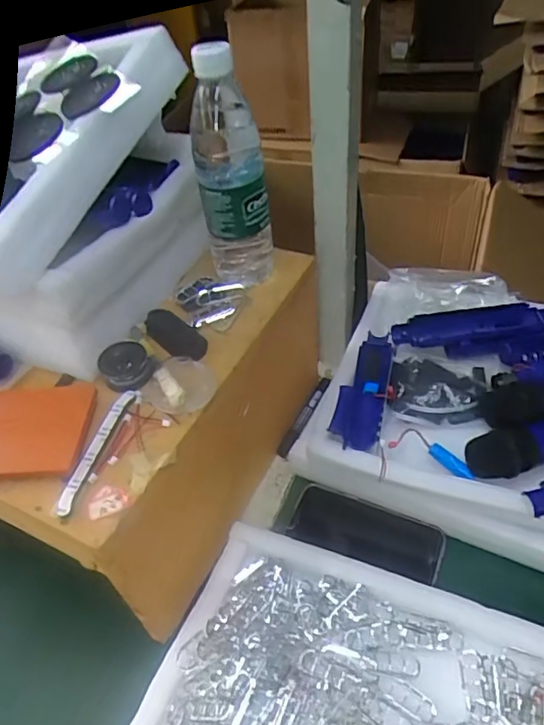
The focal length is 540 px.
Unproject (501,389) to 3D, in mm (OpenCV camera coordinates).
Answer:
(246, 29, 582)

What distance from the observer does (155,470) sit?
429mm

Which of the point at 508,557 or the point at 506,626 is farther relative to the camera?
the point at 508,557

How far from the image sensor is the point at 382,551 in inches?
26.00

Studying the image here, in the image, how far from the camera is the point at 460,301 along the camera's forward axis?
2.319ft

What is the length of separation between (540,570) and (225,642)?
31.9 centimetres

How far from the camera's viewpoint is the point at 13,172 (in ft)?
1.488

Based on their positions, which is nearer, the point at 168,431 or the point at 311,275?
the point at 168,431

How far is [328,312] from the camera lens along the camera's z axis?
0.716m

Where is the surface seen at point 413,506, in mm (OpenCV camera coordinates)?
(150, 154, 578)

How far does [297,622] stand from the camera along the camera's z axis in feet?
1.638

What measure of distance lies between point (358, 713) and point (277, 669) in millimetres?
75

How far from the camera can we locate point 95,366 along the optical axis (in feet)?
1.596

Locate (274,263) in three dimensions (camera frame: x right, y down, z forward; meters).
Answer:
(0.003, -0.110, 0.606)

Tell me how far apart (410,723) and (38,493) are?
35.4 centimetres

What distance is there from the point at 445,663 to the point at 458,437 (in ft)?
0.716

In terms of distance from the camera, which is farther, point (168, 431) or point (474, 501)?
point (474, 501)

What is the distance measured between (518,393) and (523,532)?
139 mm

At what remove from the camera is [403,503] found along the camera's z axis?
22.86 inches

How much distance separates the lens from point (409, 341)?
65.3 cm

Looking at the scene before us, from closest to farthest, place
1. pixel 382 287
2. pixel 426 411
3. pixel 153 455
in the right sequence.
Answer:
pixel 153 455 < pixel 426 411 < pixel 382 287

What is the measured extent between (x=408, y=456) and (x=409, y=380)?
106mm

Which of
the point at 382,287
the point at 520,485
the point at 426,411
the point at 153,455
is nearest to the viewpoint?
the point at 153,455
